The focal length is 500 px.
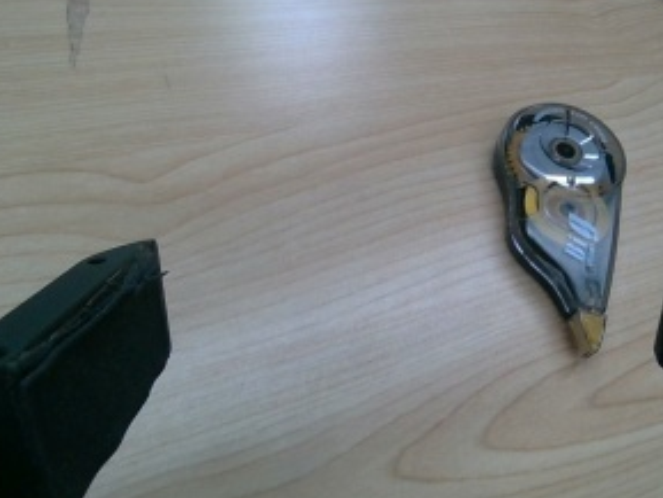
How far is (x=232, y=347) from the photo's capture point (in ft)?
0.51

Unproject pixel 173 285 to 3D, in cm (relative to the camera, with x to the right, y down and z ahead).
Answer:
(-5.0, 1.2, 16.3)

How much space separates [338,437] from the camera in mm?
143

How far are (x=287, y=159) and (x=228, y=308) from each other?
0.06 meters

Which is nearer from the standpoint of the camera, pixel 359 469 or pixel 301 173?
pixel 359 469

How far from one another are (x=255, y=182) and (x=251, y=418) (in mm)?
84

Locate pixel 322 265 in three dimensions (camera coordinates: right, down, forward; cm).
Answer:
(-0.3, 0.5, 17.0)

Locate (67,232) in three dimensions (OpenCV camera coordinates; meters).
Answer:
(-0.087, -0.005, 0.170)

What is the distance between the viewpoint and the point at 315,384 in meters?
0.15

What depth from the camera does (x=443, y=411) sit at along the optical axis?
5.84 inches

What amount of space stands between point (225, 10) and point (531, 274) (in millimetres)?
180

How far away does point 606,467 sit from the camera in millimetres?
143

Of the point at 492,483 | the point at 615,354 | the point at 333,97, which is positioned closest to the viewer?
the point at 492,483

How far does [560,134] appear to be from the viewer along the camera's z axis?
190 millimetres

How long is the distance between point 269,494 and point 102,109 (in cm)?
15.4

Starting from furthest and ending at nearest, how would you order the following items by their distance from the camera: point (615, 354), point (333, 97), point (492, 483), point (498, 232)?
point (333, 97), point (498, 232), point (615, 354), point (492, 483)

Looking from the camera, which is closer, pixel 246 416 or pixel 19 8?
pixel 246 416

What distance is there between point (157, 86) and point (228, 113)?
3.2 cm

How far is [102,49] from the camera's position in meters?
0.21

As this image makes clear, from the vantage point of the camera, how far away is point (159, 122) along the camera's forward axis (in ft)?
0.65

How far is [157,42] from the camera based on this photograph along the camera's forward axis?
0.22 m

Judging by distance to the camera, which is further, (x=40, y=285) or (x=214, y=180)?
(x=214, y=180)

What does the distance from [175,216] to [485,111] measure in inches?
5.36
